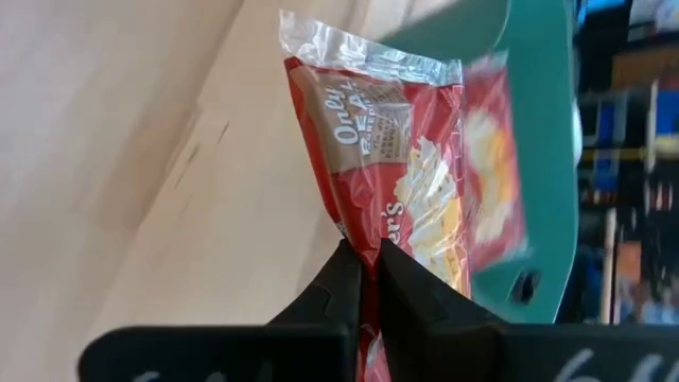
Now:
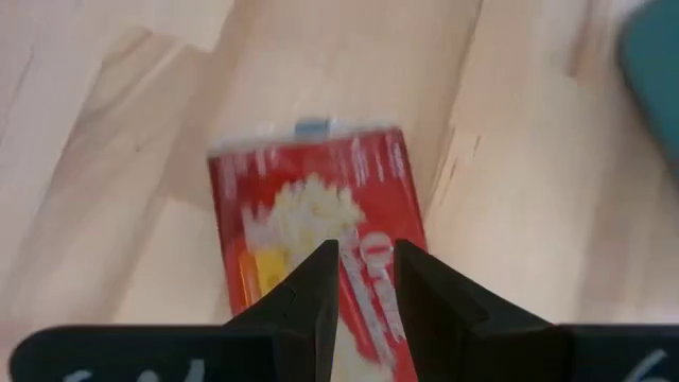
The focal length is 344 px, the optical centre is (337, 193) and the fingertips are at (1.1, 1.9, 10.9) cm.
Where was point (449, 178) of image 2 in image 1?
[187, 163]
